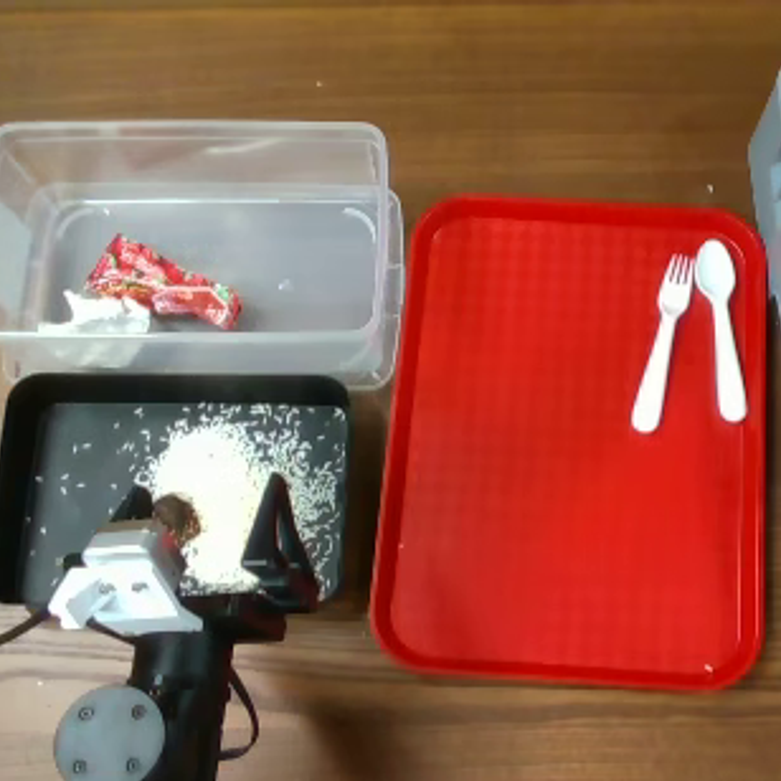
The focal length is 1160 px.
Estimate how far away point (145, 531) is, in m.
0.764
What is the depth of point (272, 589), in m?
0.700
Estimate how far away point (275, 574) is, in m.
0.694
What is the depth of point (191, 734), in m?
0.636
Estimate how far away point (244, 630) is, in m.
0.708
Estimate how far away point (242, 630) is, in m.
0.708
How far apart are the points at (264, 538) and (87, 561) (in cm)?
11.6
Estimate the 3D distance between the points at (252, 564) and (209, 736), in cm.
10.2
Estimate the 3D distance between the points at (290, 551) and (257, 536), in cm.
4.1
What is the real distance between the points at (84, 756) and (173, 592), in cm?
13.5
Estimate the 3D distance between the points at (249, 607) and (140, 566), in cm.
11.6
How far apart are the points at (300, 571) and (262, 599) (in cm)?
2.9
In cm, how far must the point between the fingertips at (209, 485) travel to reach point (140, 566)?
7.1
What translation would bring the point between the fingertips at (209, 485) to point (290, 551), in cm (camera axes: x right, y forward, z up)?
5.7, -1.7, -4.1
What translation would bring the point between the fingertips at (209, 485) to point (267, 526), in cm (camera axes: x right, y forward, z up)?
5.0, -5.0, -2.3
